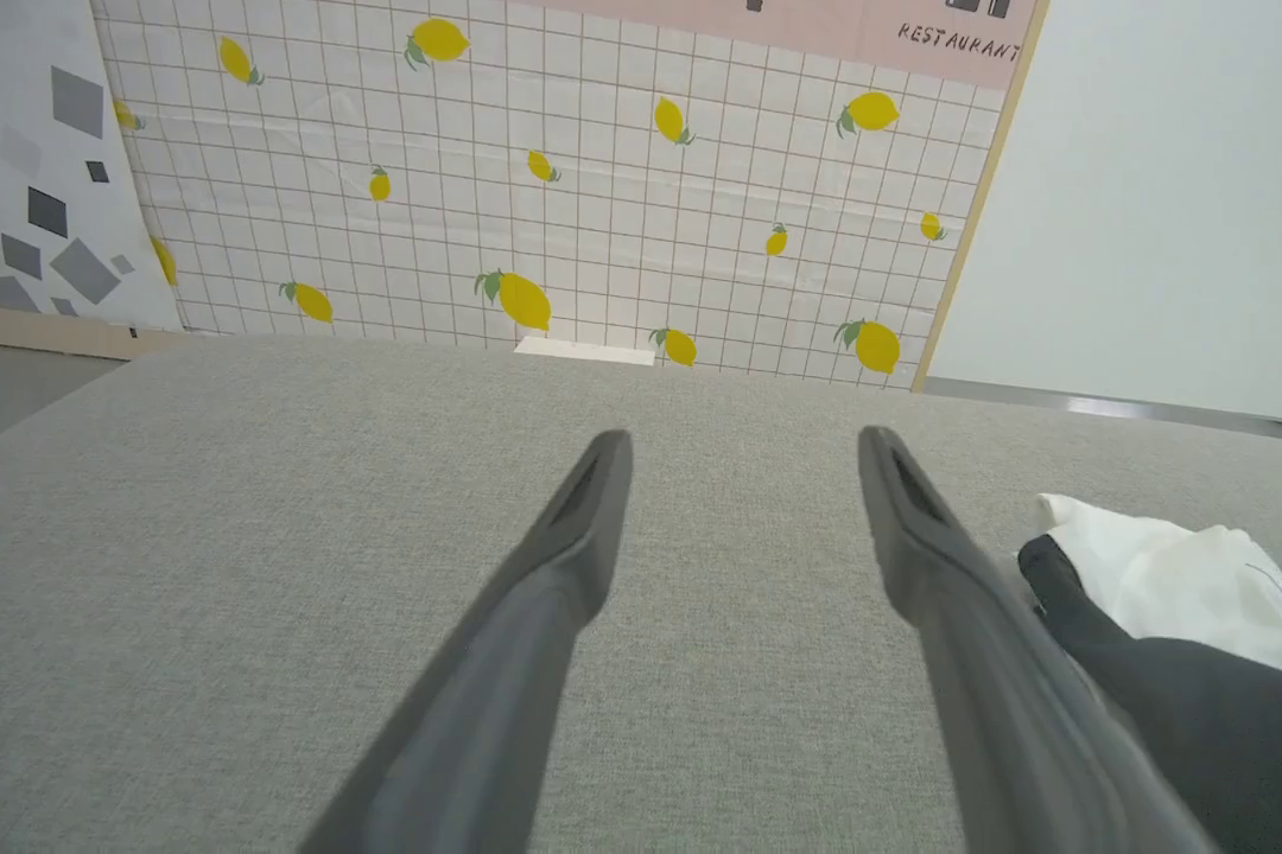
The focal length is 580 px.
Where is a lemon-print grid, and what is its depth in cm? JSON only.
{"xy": [634, 239], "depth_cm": 90.3}
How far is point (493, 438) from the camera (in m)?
0.347
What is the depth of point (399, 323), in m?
0.971
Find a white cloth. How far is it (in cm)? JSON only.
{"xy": [1193, 585], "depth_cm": 26.5}
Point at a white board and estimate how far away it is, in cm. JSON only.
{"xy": [1235, 205], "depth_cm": 103.5}
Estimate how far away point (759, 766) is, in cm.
20.2
